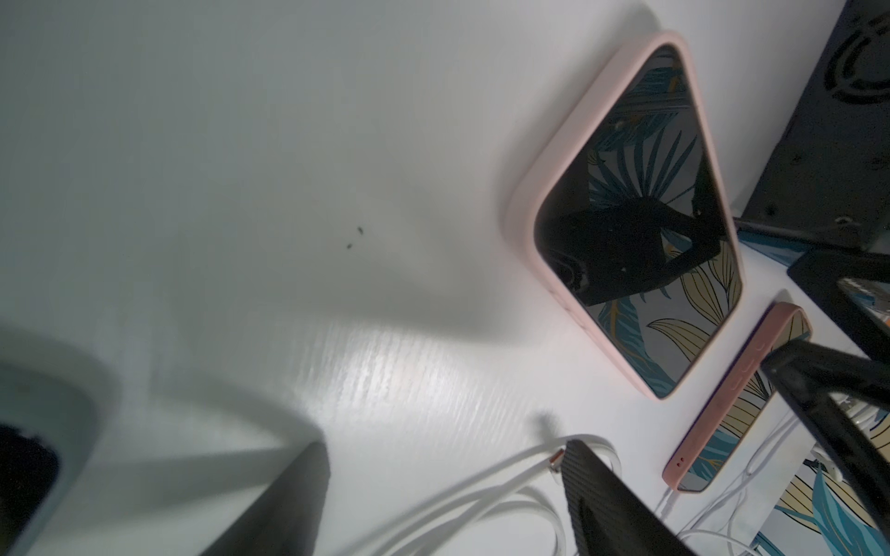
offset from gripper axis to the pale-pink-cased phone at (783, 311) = Right by 23.4 centimeters and down by 2.9 centimeters
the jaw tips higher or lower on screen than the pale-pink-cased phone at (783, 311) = Lower
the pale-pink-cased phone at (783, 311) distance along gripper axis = 11.9 centimeters
